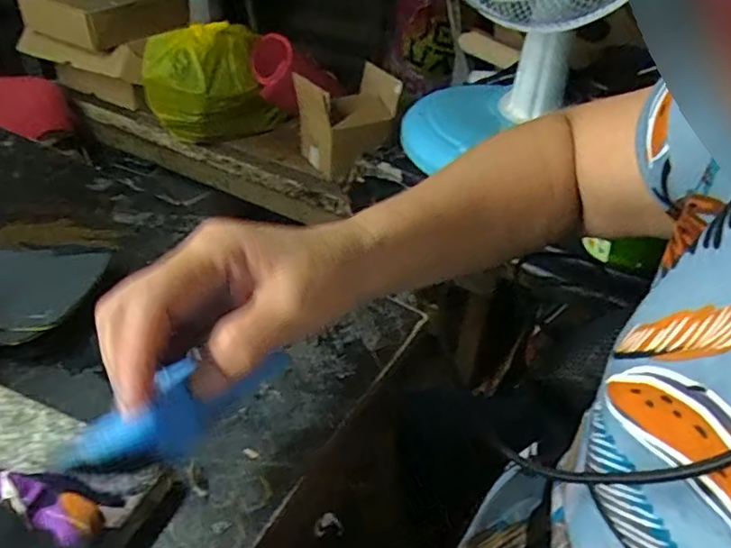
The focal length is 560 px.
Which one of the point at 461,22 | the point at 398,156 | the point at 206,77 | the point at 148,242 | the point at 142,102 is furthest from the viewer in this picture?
the point at 461,22

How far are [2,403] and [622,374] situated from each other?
0.33 metres

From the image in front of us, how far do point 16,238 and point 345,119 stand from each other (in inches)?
24.71

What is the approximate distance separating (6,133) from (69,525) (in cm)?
47.9

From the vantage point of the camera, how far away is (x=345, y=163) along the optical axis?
1.02 m

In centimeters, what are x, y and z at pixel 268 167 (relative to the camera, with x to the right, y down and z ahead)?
(-19.2, -21.0, 111.2)

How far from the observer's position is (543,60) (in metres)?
0.71

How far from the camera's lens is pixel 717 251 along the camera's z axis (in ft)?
0.77

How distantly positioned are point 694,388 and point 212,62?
3.253ft

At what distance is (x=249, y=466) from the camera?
315 millimetres

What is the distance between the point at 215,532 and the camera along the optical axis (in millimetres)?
288

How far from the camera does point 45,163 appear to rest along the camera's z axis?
558 millimetres

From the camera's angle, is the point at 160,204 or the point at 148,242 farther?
the point at 160,204

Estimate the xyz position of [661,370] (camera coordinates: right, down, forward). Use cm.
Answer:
(12.5, 4.1, 23.9)

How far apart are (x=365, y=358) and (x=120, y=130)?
1151mm

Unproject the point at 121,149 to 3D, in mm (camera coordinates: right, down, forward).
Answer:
(-579, -296, 1339)

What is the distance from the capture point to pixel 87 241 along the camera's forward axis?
471mm

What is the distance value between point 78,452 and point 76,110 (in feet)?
4.28

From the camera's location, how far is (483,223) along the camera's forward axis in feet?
1.07

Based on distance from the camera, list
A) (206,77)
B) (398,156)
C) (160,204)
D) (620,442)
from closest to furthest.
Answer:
(620,442) → (160,204) → (398,156) → (206,77)

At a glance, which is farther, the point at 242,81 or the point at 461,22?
the point at 461,22

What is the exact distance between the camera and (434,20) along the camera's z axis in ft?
5.93
